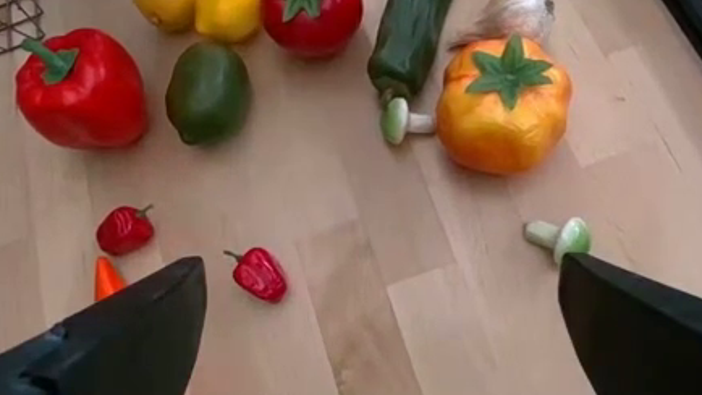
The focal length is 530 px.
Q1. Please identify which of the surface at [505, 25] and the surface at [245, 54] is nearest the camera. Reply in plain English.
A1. Between the surface at [505, 25] and the surface at [245, 54], the lens is nearest to the surface at [505, 25].

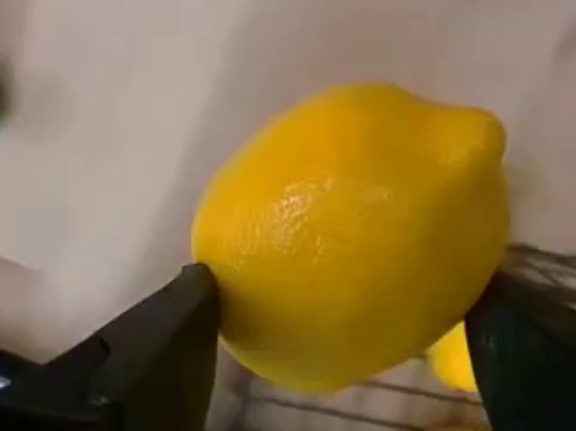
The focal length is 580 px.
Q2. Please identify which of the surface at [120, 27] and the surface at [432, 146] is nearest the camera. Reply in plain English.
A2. Between the surface at [120, 27] and the surface at [432, 146], the lens is nearest to the surface at [432, 146].

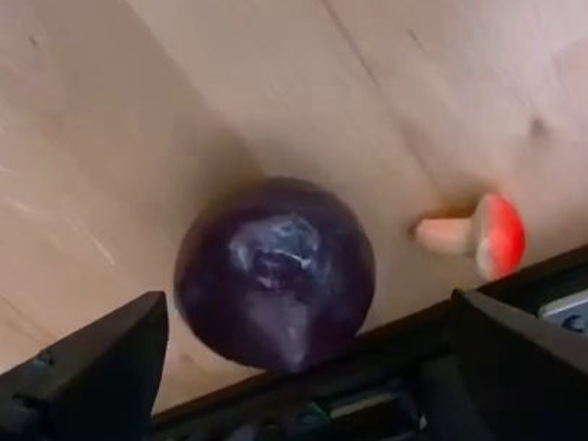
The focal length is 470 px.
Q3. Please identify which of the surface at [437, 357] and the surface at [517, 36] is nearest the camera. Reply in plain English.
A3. Between the surface at [437, 357] and the surface at [517, 36], the lens is nearest to the surface at [517, 36].

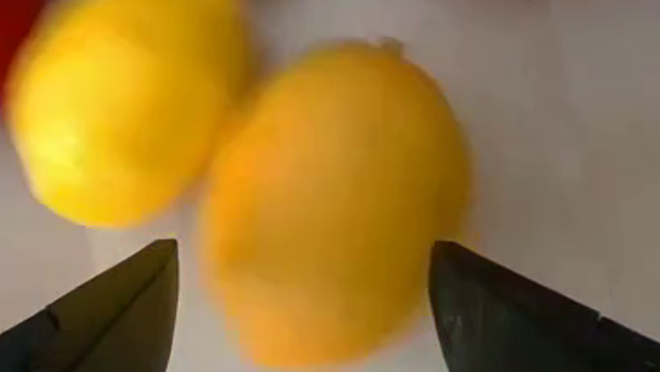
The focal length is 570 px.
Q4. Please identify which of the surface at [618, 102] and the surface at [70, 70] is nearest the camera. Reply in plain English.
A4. Between the surface at [618, 102] and the surface at [70, 70], the lens is nearest to the surface at [70, 70].

